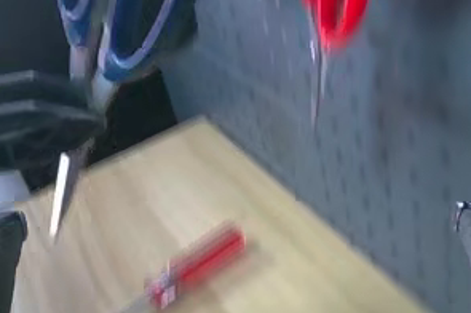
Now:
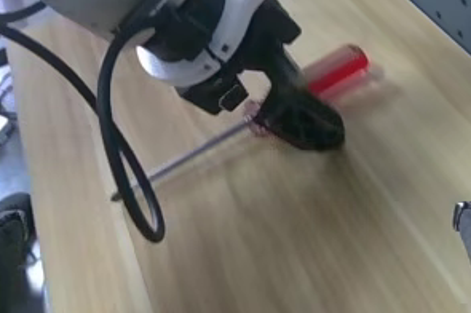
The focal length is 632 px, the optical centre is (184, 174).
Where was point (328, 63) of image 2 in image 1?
[210, 238]
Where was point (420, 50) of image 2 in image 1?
[286, 222]
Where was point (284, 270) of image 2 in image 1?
out of view
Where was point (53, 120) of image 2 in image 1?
out of view
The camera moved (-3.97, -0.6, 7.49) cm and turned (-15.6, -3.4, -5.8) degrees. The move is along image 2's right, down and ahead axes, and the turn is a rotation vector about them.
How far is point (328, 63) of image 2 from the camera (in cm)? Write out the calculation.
Match in image 1: (210, 238)
Lens distortion: small
Without the rotation = (210, 238) rotated by (15.6, 3.4, 5.8) degrees = (250, 69)
Disparity in x = 250 - 328 = -78 px
Pixels from centre = 250 - 184 = 66 px
Depth = (focal length * move right - pixels from centre * move ahead) / disparity = (632 * (-3.97) - 66 * 7.49) / (-78) = (-2509.04 - 494.34) / (-78) = -3003.38 / (-78) = 38.5 cm
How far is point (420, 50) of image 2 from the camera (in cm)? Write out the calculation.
Match in image 1: (286, 222)
Lens distortion: small
Without the rotation = (286, 222) rotated by (15.6, 3.4, 5.8) degrees = (330, 60)
Disparity in x = 330 - 420 = -90 px
Pixels from centre = 330 - 184 = 146 px
Depth = (focal length * move right - pixels from centre * move ahead) / disparity = (632 * (-3.97) - 146 * 7.49) / (-90) = (-2509.04 - 1093.54) / (-90) = -3602.58 / (-90) = 40.0 cm
